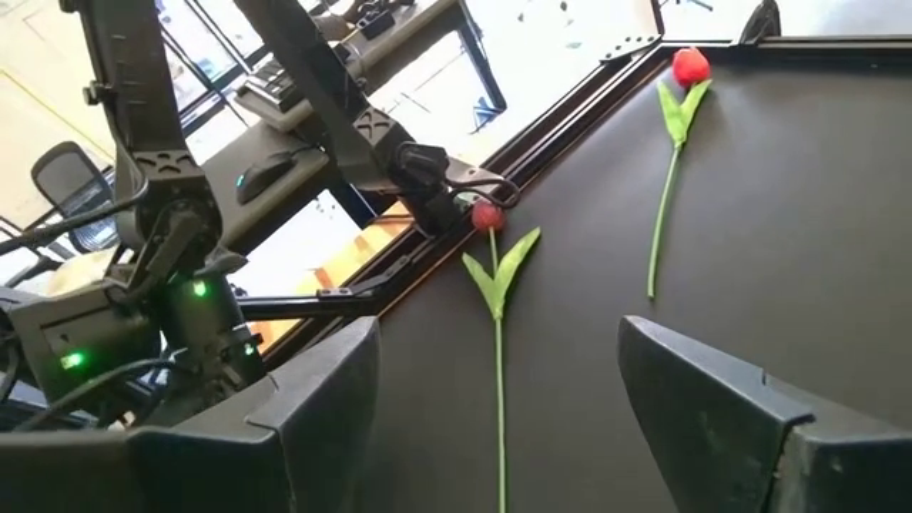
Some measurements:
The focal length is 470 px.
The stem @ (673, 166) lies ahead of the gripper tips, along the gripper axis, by 376mm.
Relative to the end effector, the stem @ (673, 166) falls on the right.
